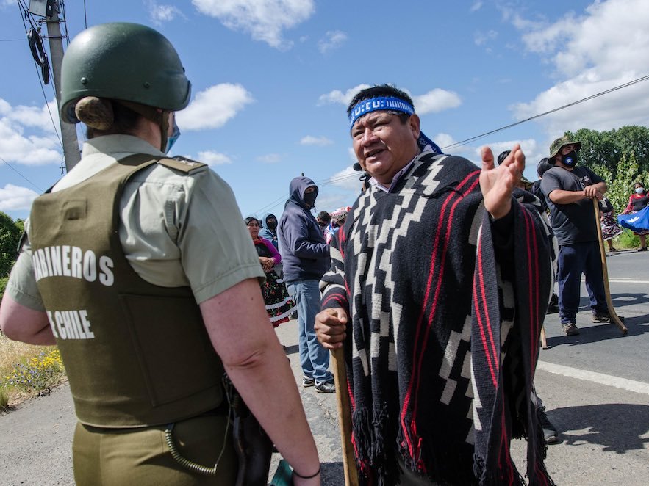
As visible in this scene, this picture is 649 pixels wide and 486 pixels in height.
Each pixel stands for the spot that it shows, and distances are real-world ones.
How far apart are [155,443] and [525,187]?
352 centimetres

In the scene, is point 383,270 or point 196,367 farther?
point 383,270

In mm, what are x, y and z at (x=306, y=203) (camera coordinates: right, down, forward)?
(-200, -427, 5385)

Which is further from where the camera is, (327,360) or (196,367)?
(327,360)

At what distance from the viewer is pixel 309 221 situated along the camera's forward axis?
5.25 meters

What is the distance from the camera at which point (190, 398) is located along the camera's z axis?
1.22m

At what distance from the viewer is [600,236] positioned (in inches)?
212

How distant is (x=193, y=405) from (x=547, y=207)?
18.7 ft

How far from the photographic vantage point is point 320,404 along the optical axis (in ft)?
14.7

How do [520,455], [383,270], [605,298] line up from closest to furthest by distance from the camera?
[383,270], [520,455], [605,298]

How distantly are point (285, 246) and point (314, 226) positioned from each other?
1.24ft

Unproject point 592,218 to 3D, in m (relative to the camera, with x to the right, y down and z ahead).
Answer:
(3.05, -0.28, 5.66)

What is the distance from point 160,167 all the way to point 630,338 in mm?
5512

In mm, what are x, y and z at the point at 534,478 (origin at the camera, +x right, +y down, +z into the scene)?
(783, 878, 1854)

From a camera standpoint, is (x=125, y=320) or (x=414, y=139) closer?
(x=125, y=320)

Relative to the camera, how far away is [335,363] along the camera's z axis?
2110mm

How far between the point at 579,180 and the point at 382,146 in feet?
14.5

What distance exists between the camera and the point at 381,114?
222 centimetres

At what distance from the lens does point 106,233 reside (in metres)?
1.15

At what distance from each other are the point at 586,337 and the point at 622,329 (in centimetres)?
38

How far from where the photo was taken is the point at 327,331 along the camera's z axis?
2.06 meters

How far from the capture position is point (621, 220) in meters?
16.0

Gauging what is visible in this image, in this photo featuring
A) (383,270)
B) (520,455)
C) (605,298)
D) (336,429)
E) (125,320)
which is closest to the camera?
(125,320)
